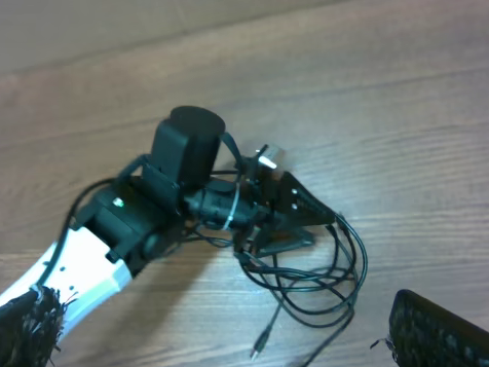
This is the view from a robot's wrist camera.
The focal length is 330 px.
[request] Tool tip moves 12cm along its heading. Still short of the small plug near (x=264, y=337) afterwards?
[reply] yes
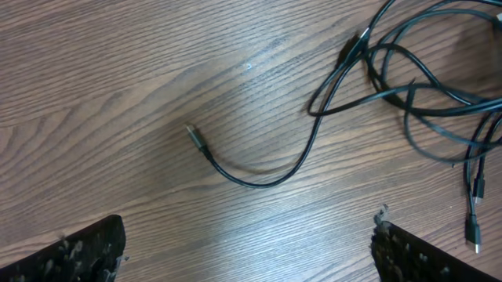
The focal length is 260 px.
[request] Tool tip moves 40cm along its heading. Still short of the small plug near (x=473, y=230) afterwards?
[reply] no
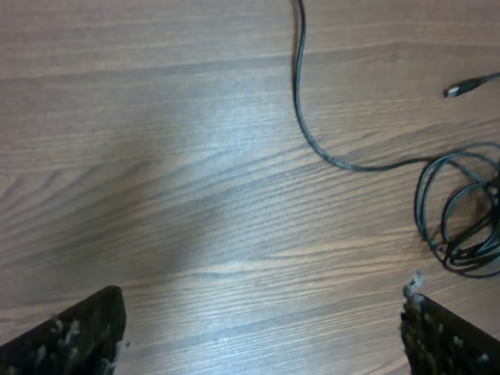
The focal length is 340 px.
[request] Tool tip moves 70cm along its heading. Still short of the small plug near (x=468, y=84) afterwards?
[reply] no
